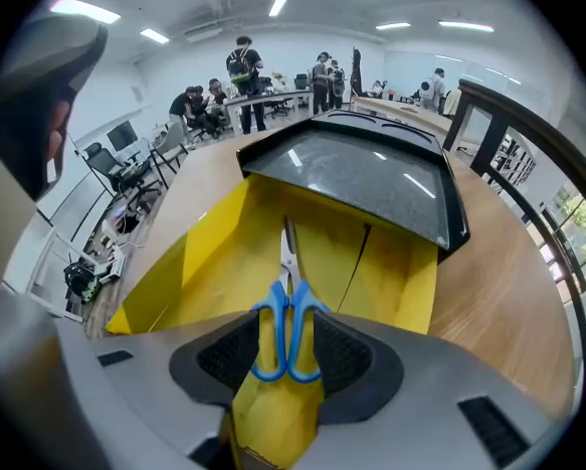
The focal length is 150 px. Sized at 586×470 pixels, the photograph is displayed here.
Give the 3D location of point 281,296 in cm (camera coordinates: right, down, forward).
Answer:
(-0.9, 4.9, 11.6)

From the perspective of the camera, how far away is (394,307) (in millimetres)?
107

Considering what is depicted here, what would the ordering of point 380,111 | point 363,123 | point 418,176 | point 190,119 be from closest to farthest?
point 418,176
point 363,123
point 380,111
point 190,119

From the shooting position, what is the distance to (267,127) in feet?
9.109

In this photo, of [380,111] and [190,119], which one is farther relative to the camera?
[190,119]

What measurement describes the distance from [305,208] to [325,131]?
13.6 cm

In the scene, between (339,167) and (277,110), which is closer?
(339,167)

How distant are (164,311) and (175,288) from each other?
0.097ft

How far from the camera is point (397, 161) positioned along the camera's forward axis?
15.3 centimetres

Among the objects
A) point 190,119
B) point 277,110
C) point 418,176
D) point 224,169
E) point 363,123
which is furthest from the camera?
point 277,110

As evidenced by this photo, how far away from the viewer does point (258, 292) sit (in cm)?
12.6

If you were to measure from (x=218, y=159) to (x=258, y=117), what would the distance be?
2679 millimetres

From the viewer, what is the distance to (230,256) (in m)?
0.150

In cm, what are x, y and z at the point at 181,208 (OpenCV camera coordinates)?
(-18.2, -4.4, 21.3)

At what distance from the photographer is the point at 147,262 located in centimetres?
15.4

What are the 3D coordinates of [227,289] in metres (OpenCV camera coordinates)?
(-0.060, 0.050, 0.129)

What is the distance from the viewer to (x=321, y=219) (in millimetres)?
167

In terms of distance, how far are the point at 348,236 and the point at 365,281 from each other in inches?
1.94

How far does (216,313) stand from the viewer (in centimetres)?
12.0

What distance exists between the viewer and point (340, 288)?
123mm

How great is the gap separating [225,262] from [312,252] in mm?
88

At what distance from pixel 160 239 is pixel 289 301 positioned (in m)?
0.205

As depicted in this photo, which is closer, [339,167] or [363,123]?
[339,167]
